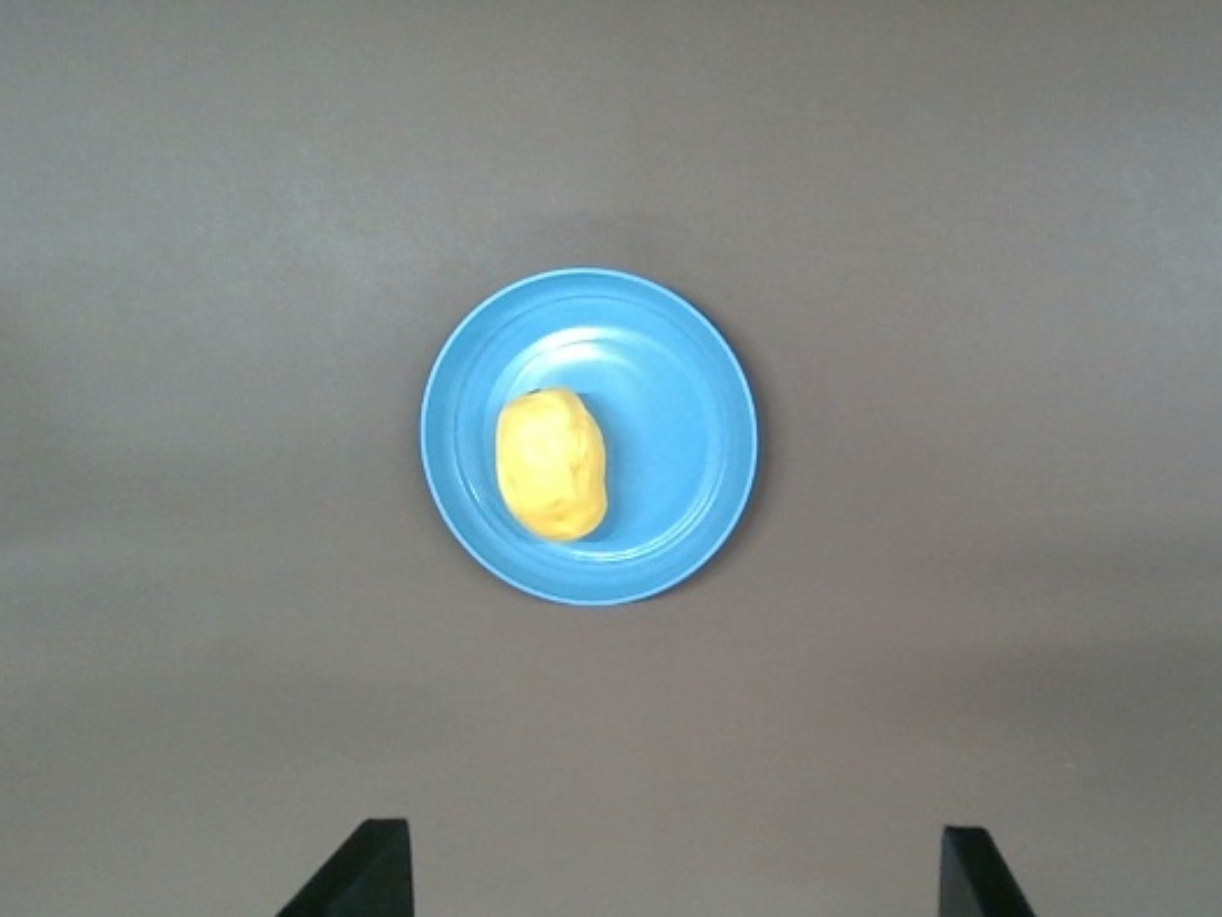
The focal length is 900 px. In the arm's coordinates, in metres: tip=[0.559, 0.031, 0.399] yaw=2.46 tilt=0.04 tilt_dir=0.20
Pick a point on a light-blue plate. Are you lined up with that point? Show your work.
Light-blue plate: pixel (606, 336)
Going straight down, the gripper lands at: (734, 524)
Offset right in the image ≈ -0.075 m
Offset up in the image ≈ 0.112 m
Image right, in the arm's axes = (cos(yaw), sin(yaw)) = (cos(2.46), sin(2.46)) = (-0.777, 0.630)
Image up, in the arm's axes = (-sin(yaw), cos(yaw)) = (-0.630, -0.777)
Move = offset right × image right + offset up × image up = -0.075 × (-0.777, 0.630) + 0.112 × (-0.630, -0.777) = (-0.012, -0.134) m
Goal = tip + move = (0.559, 0.031) + (-0.012, -0.134) = (0.547, -0.103) m
Length of the move = √((-0.012)² + (-0.134)²) = 0.135 m
Lined up (within 0.02 m)? 0.135 ≥ 0.02, so no
